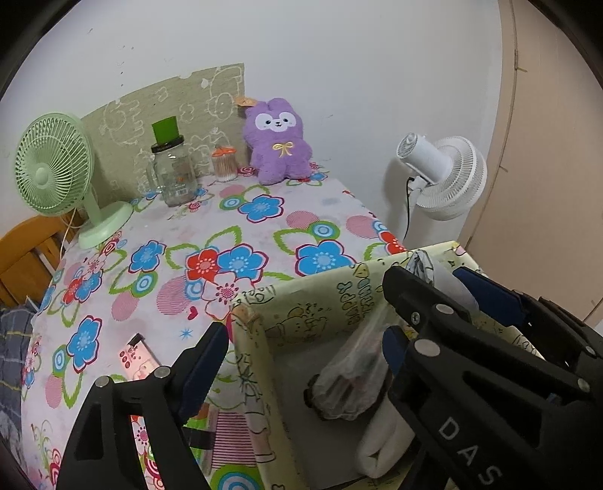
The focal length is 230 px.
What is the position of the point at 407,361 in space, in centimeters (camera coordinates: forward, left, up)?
(4.7, -2.4, -2.3)

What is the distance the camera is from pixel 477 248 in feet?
3.220

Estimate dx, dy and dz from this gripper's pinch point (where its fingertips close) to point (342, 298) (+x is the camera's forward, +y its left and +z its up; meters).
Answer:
(0.035, -0.028, 0.010)

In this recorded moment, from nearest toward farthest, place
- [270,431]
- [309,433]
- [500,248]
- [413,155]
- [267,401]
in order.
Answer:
[270,431] < [267,401] < [309,433] < [413,155] < [500,248]

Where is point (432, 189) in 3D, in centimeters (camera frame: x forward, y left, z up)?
(59.0, -38.2, 22.0)

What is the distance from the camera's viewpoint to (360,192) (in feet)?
2.470

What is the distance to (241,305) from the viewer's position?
0.450 feet

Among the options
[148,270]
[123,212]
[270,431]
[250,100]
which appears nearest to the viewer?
[270,431]

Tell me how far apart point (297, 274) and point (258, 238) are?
0.314ft

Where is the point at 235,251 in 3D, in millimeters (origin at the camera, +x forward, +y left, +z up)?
(321, 98, 17)

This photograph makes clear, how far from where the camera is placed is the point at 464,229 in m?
1.038

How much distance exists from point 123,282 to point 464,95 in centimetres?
116.1

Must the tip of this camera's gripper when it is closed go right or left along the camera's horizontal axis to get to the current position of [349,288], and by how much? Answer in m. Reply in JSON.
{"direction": "right", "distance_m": 0.032}

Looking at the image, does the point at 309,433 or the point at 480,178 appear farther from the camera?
the point at 480,178

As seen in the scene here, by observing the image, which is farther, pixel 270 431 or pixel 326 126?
pixel 326 126

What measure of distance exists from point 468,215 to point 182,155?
1.268 meters

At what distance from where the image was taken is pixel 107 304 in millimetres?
250

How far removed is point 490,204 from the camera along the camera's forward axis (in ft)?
2.712

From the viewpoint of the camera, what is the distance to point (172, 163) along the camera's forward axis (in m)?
0.372

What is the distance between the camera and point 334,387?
13.7 cm

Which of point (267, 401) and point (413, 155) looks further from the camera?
point (413, 155)

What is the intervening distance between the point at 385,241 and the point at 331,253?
8.8 centimetres

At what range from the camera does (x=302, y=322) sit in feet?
0.565

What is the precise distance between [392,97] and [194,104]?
0.558m

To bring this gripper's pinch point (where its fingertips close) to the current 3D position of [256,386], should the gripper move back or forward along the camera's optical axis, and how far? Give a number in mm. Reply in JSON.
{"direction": "back", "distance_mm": 27}

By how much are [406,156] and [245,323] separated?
0.607 meters

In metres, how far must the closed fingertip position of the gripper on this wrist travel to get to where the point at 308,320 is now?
0.043
